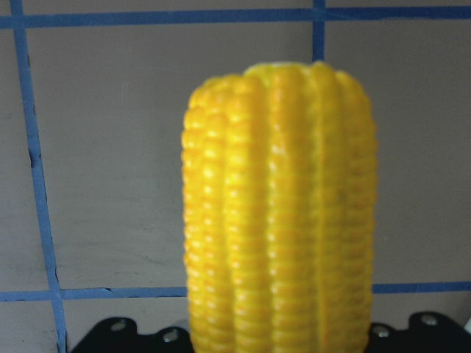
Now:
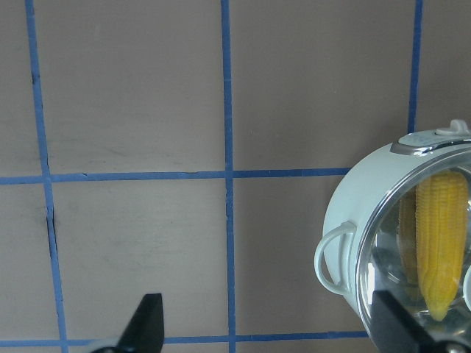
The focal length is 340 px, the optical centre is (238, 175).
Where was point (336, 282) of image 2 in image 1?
out of view
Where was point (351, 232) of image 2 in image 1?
out of view
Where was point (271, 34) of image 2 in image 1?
[386, 94]
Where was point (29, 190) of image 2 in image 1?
[32, 308]
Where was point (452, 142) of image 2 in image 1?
out of view
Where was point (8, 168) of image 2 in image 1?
[2, 281]
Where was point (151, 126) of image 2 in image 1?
hidden
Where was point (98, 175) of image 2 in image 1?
[128, 290]
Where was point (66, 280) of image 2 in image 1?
out of view
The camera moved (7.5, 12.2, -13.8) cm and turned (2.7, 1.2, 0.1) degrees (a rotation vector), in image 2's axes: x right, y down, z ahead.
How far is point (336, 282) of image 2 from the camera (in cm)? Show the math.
In image 1: out of view, so can't triangulate
Depth ≈ 37.8 cm
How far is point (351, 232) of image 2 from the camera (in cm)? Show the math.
In image 1: out of view, so can't triangulate
Depth ≈ 33.9 cm
